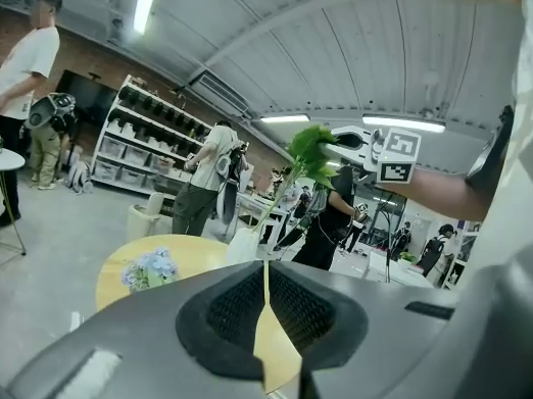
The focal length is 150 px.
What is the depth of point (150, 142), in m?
2.428
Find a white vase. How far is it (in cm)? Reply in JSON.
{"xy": [241, 252], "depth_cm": 30.4}
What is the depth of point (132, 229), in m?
1.203
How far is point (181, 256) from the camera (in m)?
0.456
